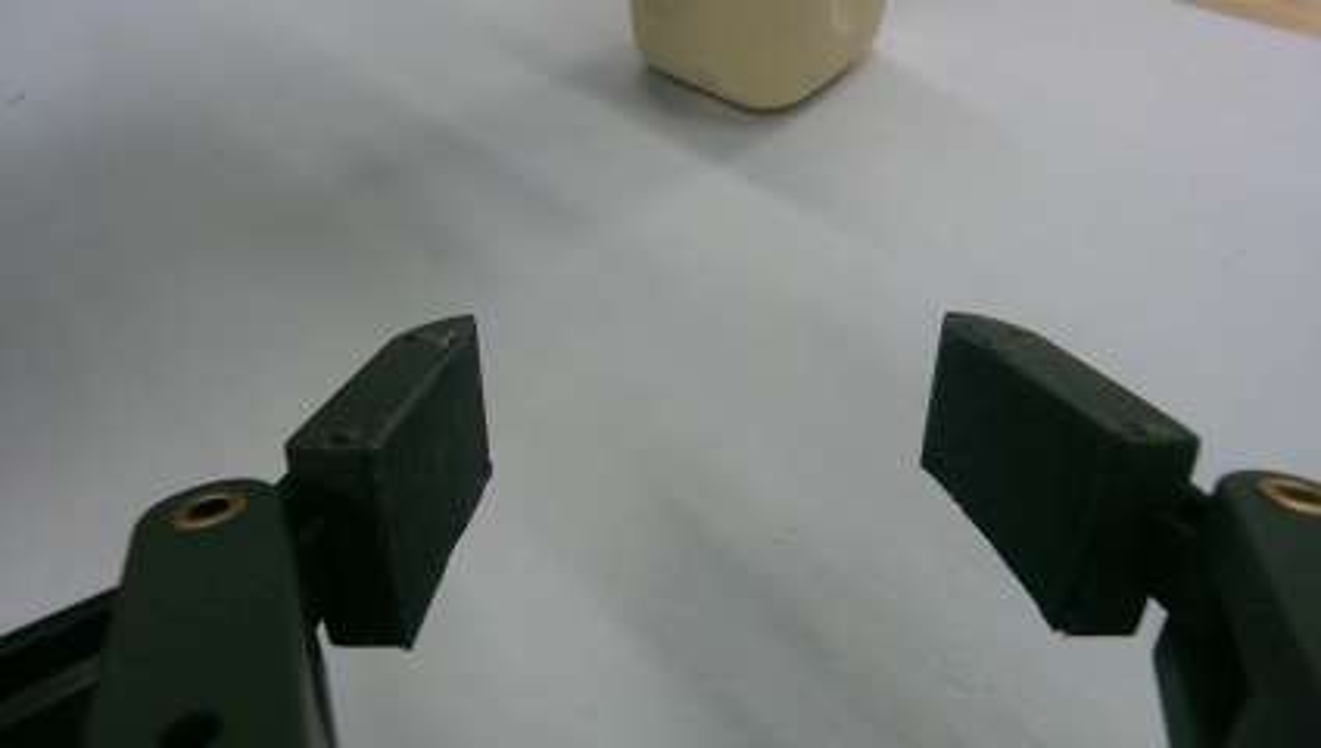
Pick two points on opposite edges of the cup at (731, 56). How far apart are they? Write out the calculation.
Physical size ≈ 8.5 cm
Edge pixels: (643, 56), (861, 56)
Apparent size = 861 − 643 = 218 px
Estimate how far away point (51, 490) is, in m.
0.18
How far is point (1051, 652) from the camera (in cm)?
14.1
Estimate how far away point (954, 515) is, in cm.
16.1
